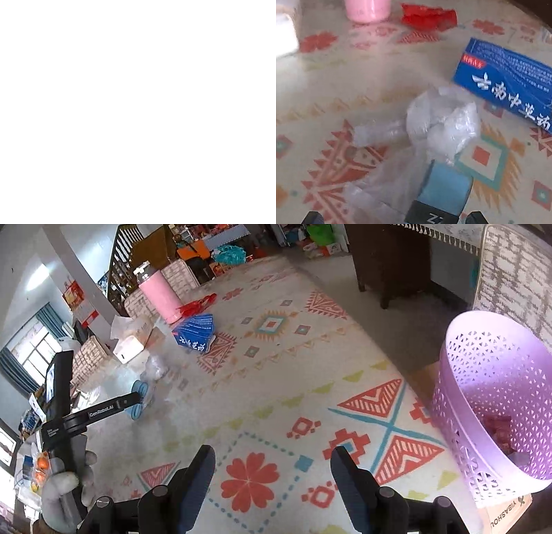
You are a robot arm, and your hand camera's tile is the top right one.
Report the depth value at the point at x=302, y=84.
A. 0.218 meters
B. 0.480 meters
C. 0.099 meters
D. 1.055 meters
A
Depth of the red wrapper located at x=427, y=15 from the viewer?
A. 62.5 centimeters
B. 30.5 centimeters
B
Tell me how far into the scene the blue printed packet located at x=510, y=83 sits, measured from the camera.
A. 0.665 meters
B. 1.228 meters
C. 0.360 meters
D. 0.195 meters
D
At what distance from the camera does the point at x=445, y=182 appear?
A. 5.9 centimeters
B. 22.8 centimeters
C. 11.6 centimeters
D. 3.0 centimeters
C
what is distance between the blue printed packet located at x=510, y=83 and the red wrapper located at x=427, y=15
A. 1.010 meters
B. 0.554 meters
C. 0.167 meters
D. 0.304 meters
C
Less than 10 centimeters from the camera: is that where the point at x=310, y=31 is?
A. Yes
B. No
B
